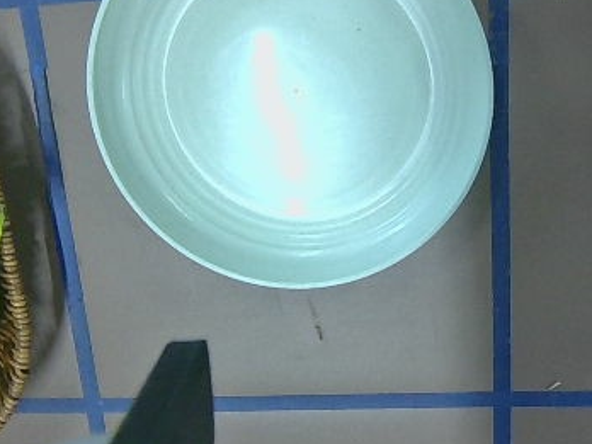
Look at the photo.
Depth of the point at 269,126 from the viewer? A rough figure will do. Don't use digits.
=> four hundred six millimetres
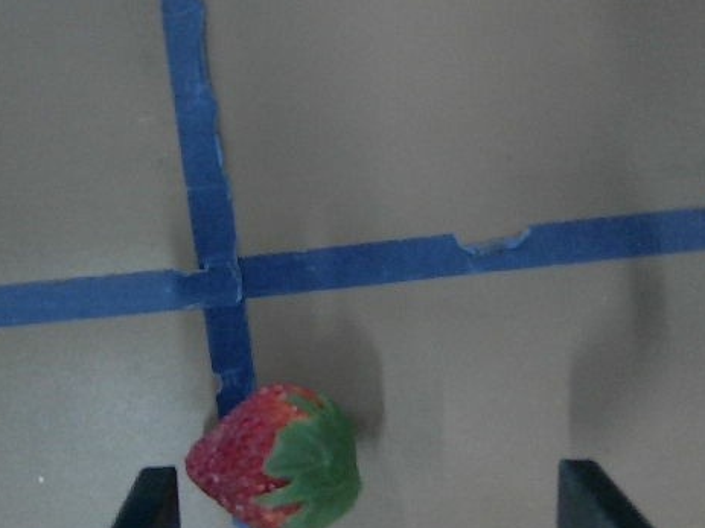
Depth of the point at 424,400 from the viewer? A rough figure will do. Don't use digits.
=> one hundred seventy-one millimetres
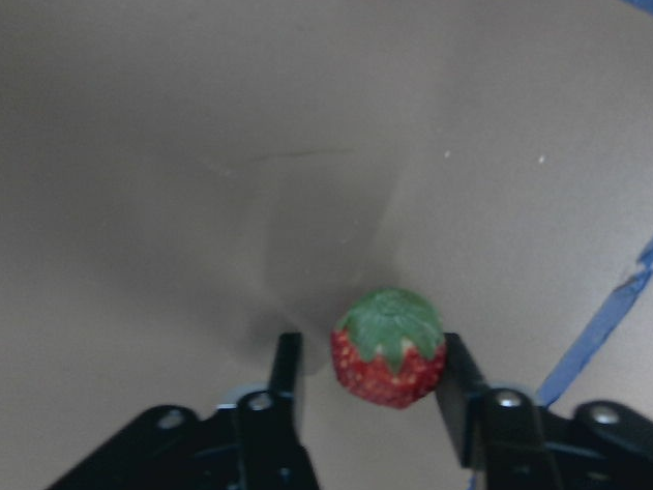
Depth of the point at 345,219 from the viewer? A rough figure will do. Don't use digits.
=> one hundred thirty-two millimetres
